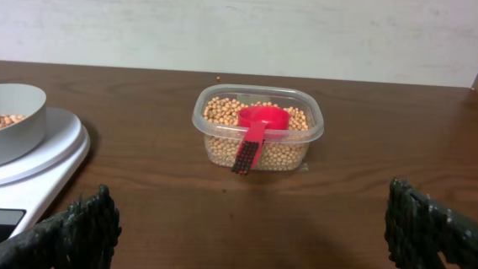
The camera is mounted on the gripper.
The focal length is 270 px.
How far would the fingers have to move in a straight line to touch the bowl near <6, 99>? Reply in plain English.
From the end effector fingertips to the bowl near <6, 99> it is 37.5 centimeters.
Determine if the end effector, advanced 10 centimeters along its pointing direction, would still be short of the scale near <21, 185>.
Yes
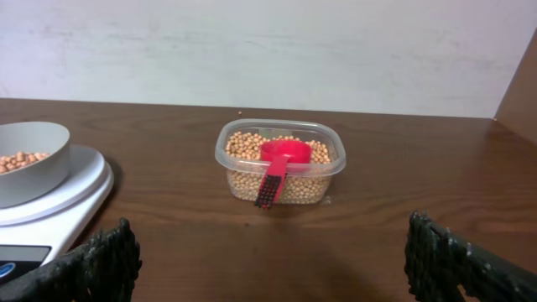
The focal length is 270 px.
How far would the fingers have to move in a straight line to touch the scale near <44, 223>? Reply in plain English.
From the end effector fingertips to the scale near <44, 223> it is 29.8 centimeters.
Determine if the end effector, advanced 50 centimeters along its pointing direction, would still be short of the red scoop near <297, 156>.
No
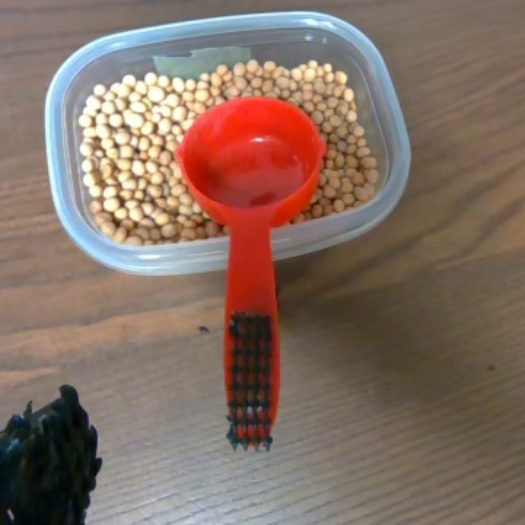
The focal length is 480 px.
How far would the fingers have to move in a straight line to touch the bowl near <290, 38>? Reply in plain English.
From the end effector fingertips to the bowl near <290, 38> it is 20.5 centimeters.
Determine if the end effector, advanced 9.7 centimeters along its pointing direction, would still be short of the scoop near <251, 152>.
Yes
